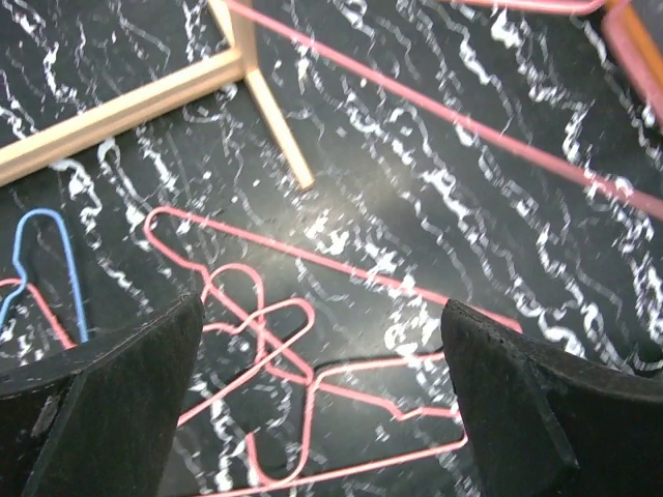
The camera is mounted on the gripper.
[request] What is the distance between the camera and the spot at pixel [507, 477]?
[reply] The spot at pixel [507, 477] sits about 9.3 cm away.
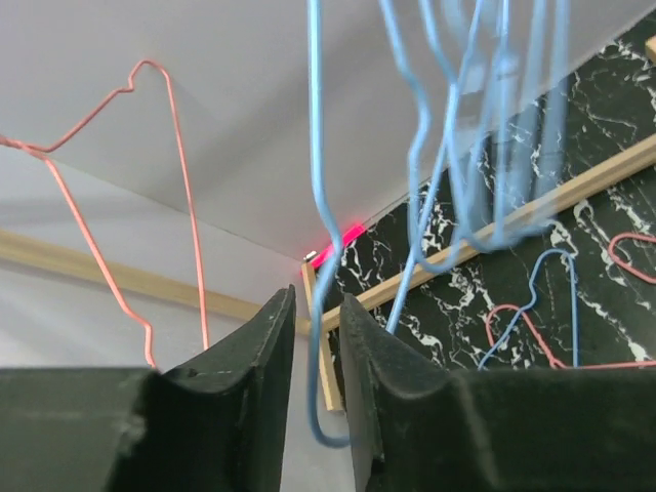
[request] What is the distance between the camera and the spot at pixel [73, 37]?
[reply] The spot at pixel [73, 37] sits about 41.7 cm away.
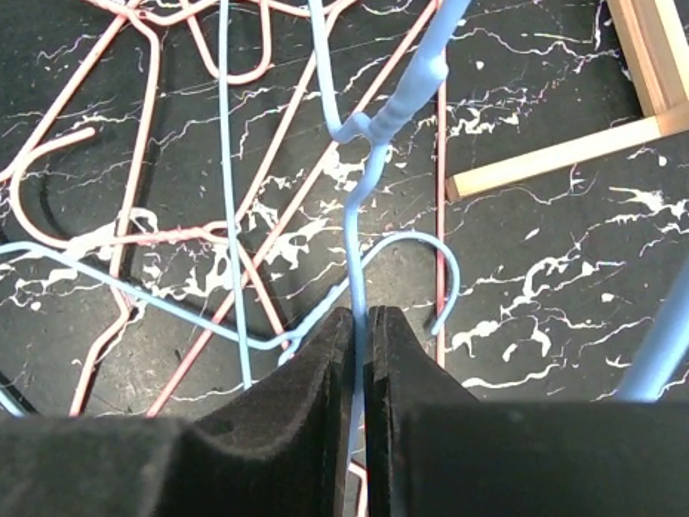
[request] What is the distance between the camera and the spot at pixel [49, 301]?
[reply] The spot at pixel [49, 301] sits about 31.2 cm away.
